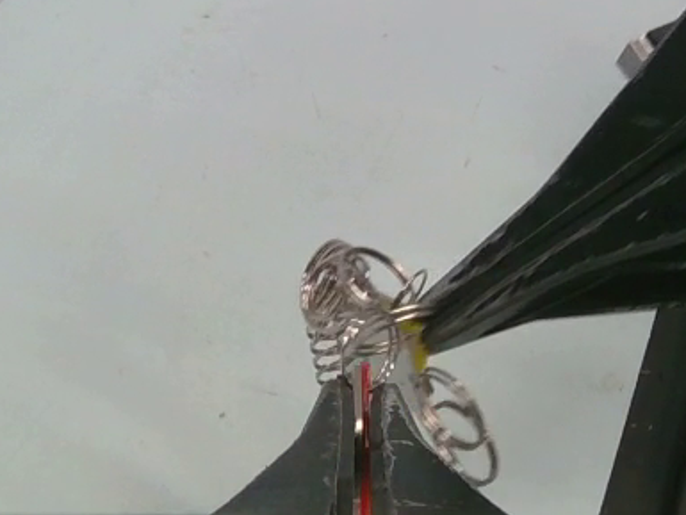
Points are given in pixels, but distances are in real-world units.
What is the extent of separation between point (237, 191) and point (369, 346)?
430mm

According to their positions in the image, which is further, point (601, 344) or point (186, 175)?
point (186, 175)

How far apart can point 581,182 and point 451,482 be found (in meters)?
0.077

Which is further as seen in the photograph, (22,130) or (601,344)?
(22,130)

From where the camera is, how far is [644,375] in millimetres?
437

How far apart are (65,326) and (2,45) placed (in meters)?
0.361

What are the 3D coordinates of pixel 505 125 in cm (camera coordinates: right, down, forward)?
(13.2, -10.6, 56.9)

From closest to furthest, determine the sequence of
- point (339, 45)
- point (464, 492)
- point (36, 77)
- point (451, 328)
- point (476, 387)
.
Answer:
point (464, 492) → point (451, 328) → point (476, 387) → point (339, 45) → point (36, 77)

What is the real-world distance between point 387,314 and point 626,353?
333 mm

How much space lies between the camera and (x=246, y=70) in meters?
0.657

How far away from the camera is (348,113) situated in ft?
1.988

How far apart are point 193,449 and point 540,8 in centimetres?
48.4

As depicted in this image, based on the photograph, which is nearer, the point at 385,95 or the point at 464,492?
the point at 464,492

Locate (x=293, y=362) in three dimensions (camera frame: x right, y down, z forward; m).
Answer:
(-0.034, 0.074, 0.482)

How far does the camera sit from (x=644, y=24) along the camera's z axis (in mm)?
609

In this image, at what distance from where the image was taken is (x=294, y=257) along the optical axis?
530mm

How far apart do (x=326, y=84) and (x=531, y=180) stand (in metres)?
0.207

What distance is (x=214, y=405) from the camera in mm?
473

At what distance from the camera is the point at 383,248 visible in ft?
1.710

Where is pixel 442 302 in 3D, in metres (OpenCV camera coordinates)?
(0.023, 0.010, 0.159)

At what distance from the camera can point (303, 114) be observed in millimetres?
613

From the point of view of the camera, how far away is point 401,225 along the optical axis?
20.92 inches

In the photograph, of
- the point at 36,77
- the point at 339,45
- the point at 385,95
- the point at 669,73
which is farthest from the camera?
the point at 36,77
